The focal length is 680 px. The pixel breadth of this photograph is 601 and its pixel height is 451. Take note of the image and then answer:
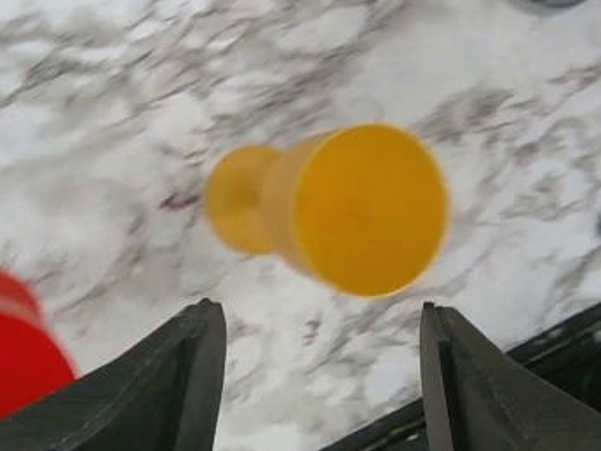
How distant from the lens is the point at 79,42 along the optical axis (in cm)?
42.1

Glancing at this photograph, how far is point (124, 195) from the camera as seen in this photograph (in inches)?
17.25

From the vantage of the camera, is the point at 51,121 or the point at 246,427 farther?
the point at 246,427

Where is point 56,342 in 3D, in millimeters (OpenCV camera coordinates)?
(-95, 46, 275)

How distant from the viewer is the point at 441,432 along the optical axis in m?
0.130

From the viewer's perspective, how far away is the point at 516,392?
0.302 feet

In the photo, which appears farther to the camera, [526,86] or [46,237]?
[526,86]

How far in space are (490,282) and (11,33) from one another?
0.391 metres

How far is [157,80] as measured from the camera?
17.33 inches

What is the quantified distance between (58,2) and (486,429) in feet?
1.313

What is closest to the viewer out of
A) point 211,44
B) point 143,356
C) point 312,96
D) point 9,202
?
point 143,356

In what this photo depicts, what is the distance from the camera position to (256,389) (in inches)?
19.03

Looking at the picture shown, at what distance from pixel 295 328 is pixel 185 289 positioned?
85mm

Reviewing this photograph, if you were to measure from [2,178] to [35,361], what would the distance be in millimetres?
174

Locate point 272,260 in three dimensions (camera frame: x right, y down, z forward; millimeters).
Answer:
(-19, 25, 480)

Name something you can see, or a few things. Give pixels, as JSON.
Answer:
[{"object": "yellow glass", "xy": [347, 206]}]

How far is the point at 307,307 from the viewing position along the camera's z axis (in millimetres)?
494

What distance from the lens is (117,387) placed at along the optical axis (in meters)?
0.098
